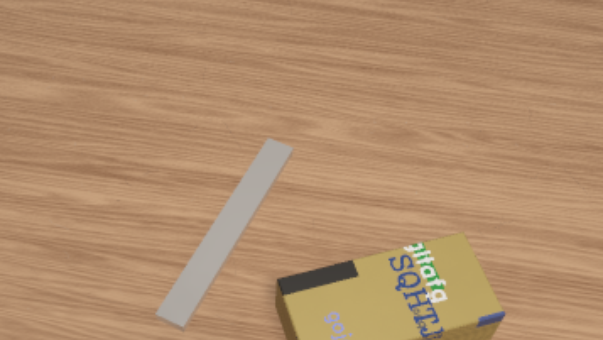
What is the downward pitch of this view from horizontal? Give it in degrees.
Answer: Approx. 53°
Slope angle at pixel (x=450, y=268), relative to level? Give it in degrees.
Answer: Approx. 0°
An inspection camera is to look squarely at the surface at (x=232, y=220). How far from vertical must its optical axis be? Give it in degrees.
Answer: Approx. 0°
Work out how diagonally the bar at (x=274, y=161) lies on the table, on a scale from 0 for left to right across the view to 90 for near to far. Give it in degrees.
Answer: Approx. 65°
